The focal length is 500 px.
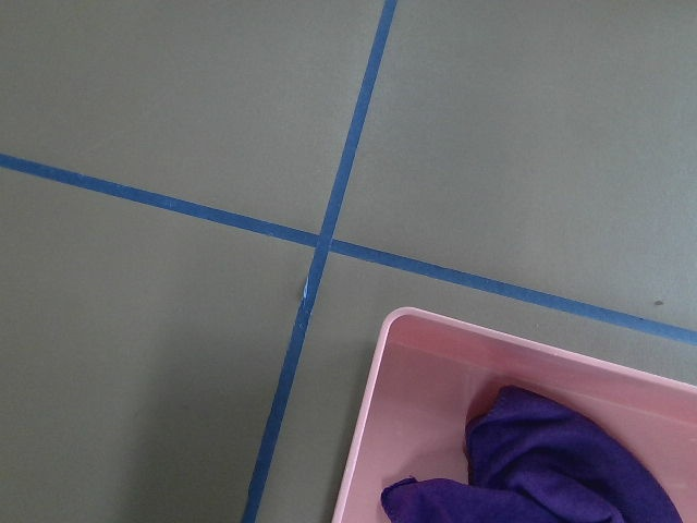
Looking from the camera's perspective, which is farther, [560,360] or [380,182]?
[380,182]

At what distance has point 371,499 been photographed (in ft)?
1.134

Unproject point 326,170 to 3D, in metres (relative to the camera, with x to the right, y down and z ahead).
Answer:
(-0.019, -0.071, 0.398)

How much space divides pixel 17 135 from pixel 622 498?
51.3cm

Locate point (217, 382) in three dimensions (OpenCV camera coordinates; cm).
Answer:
(-9.4, 8.8, 35.9)

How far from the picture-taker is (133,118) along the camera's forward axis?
1.310 feet

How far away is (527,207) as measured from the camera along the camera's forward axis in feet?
1.311

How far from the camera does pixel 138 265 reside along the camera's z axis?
37.4 centimetres

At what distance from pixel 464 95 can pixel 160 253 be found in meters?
0.274

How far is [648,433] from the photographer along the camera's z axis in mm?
365

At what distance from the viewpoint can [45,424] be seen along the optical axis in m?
0.346

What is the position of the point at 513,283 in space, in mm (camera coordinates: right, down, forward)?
(125, 18, 386)

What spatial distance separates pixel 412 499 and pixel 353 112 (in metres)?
0.289

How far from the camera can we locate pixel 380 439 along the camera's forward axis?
0.355 meters

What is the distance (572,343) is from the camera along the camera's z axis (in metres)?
0.379

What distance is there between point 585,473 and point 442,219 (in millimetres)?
204

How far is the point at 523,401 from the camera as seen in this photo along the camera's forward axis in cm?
35.0

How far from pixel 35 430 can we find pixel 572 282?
15.86 inches

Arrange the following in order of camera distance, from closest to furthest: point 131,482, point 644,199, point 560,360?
1. point 560,360
2. point 131,482
3. point 644,199

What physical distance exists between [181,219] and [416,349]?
7.95 inches

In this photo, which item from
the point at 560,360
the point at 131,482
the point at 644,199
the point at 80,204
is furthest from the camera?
the point at 644,199

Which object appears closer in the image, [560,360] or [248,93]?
[560,360]

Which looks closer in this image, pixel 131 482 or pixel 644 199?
pixel 131 482
